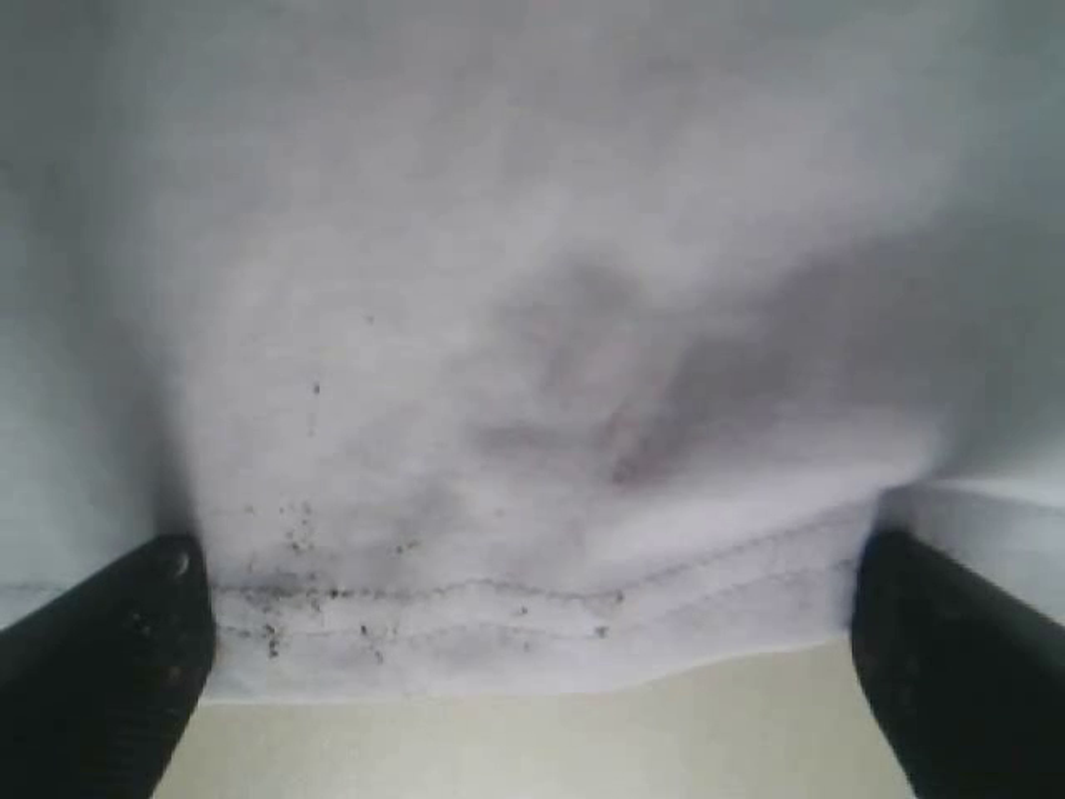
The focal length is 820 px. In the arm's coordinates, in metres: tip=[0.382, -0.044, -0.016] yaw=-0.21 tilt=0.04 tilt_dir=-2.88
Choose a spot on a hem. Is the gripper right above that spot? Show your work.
Hem: pixel (500, 608)
Where the gripper would land: (541, 600)
Gap right in the picture ~ -0.006 m
Gap up in the picture ~ 0.001 m
Picture right, in the arm's axes = (cos(yaw), sin(yaw)) = (cos(-0.21), sin(-0.21)) = (0.978, -0.208)
Picture up, in the arm's axes = (-sin(yaw), cos(yaw)) = (0.208, 0.978)
Move = gap right * picture right + gap up * picture up = -0.006 * (0.978, -0.208) + 0.001 * (0.208, 0.978) = (-0.006, 0.002) m
Target = tip + move = (0.382, -0.044) + (-0.006, 0.002) = (0.376, -0.042) m
Length of the move = sqrt((-0.006)**2 + 0.002**2) = 0.006 m
Lined up (within 0.02 m)? 0.006 < 0.02, so yes
